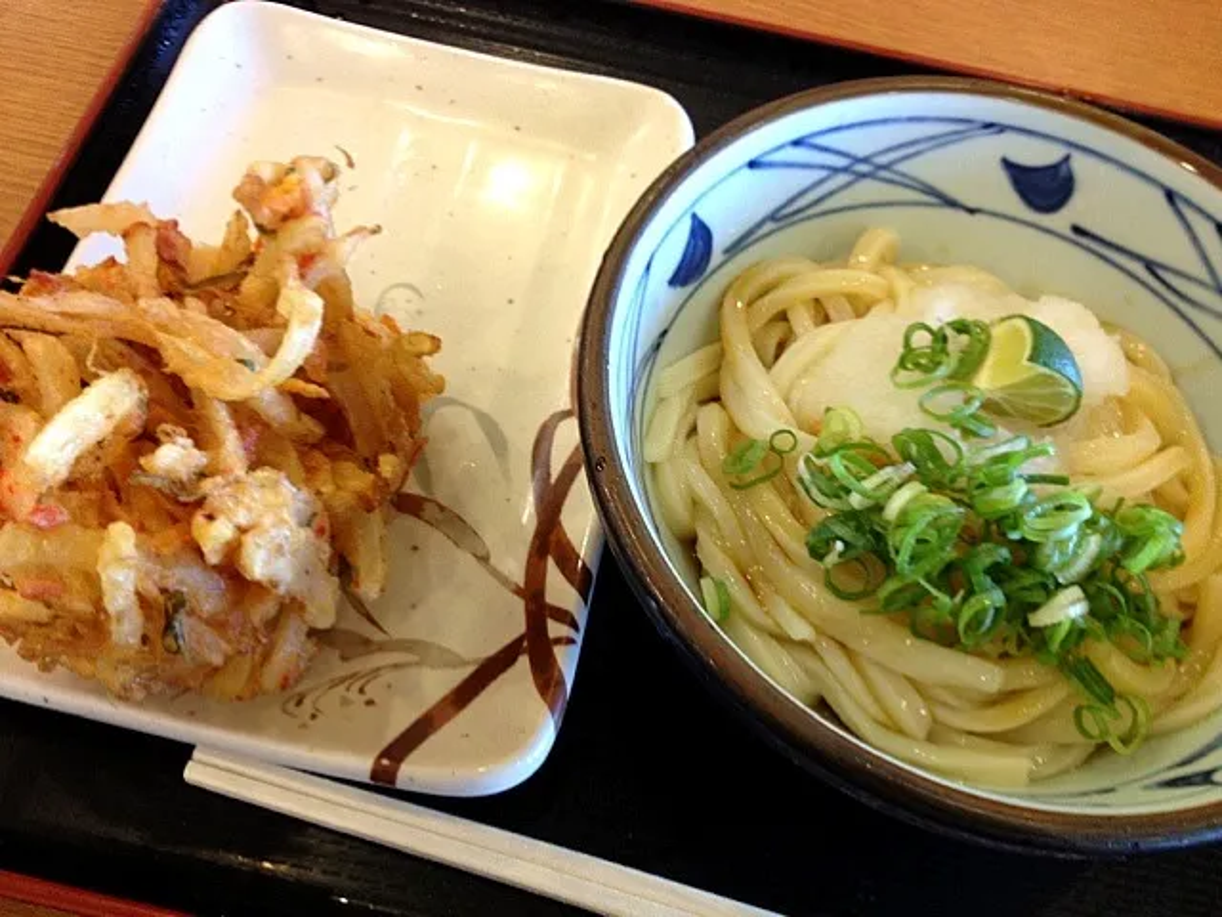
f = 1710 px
- gripper opening for the lime wedge (millimeters): 26
- depth of the lime wedge (millimeters): 440
